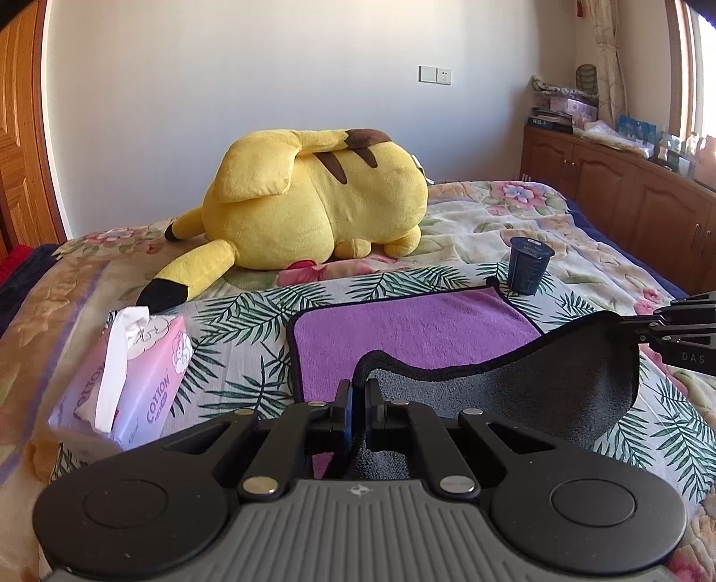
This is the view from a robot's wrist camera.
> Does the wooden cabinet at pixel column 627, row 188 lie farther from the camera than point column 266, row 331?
Yes
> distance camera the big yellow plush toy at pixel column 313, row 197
About 49.5 cm
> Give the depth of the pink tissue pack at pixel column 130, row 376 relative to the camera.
About 21.9 cm
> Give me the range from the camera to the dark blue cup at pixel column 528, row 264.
About 41.1 cm
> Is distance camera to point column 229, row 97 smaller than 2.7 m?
Yes
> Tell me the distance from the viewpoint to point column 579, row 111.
About 119.4 cm
